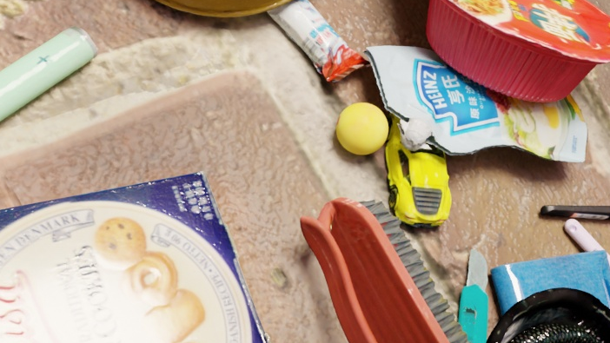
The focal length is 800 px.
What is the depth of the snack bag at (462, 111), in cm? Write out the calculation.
Endpoints: (379, 94), (585, 122)
Real size ≈ 17.1 cm
Size in pixels = √((585 − 379)² + (122 − 94)²) = 208 px
Depth = focal length × real size ÷ size in pixels = 800 × 17.1 ÷ 208 = 65.8 cm
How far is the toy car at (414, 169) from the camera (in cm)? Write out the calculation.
Endpoints: (397, 117), (406, 225)
Real size ≈ 8.5 cm
Size in pixels = √((406 − 397)² + (225 − 117)²) = 108 px
Depth = focal length × real size ÷ size in pixels = 800 × 8.5 ÷ 108 = 63.0 cm
